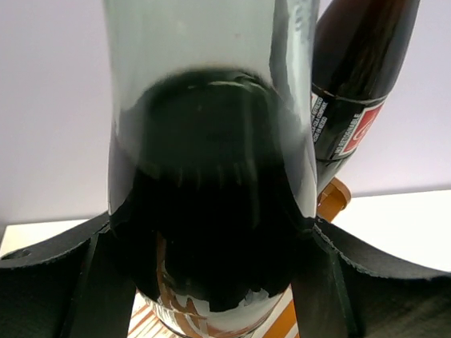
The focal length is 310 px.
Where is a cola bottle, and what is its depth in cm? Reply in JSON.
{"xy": [364, 29], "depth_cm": 15.9}
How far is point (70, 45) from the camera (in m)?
0.338
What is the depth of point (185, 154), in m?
0.073
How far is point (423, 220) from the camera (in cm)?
67.3
